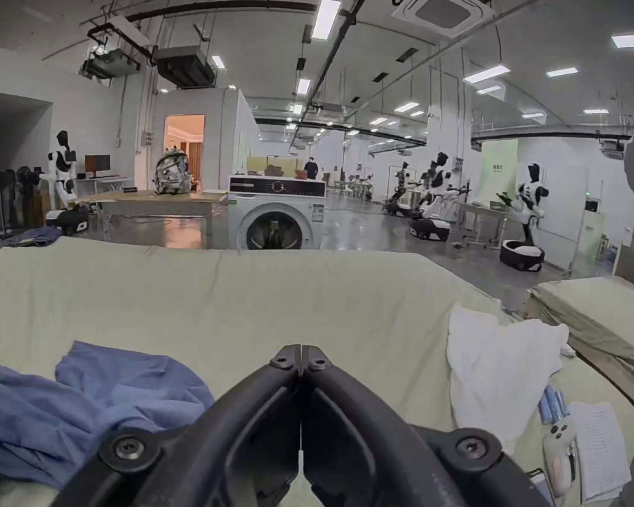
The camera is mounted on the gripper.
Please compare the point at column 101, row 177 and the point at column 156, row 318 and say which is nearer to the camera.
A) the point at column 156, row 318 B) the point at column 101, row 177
A)
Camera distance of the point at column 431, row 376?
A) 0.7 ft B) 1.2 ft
B)
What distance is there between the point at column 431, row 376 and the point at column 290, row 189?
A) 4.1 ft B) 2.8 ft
A)
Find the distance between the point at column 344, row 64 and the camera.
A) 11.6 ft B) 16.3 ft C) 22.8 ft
C)
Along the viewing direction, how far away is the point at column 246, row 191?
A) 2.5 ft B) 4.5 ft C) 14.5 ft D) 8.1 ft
B)
